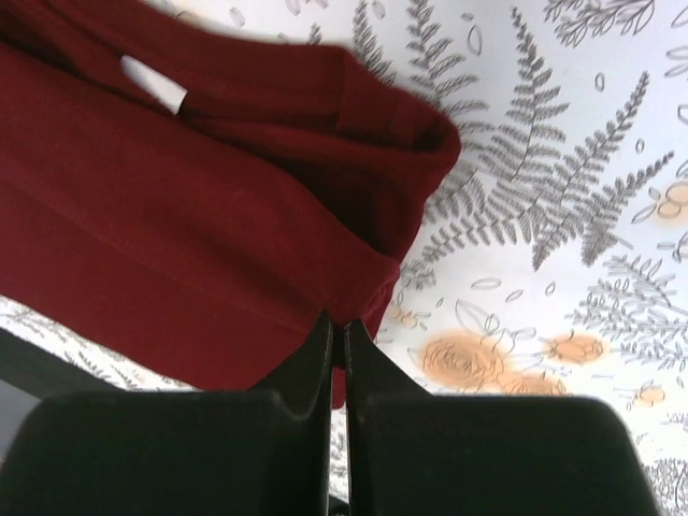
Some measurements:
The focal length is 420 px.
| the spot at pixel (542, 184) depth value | 152 mm |
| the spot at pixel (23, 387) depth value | 442 mm |
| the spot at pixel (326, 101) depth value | 151 mm |
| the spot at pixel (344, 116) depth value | 150 mm |
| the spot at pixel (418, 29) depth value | 133 mm |
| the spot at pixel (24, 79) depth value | 165 mm |
